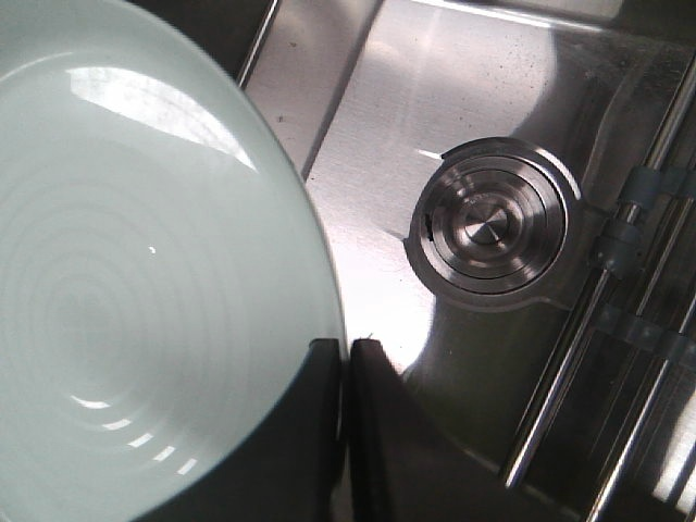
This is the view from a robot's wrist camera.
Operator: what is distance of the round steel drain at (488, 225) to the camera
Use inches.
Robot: 16.7 inches from the camera.
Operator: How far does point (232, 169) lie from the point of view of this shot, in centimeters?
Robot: Somewhere near 13.7 centimeters.
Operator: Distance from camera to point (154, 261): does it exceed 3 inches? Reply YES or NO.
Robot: YES
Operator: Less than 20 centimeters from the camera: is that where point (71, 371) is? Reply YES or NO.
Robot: YES
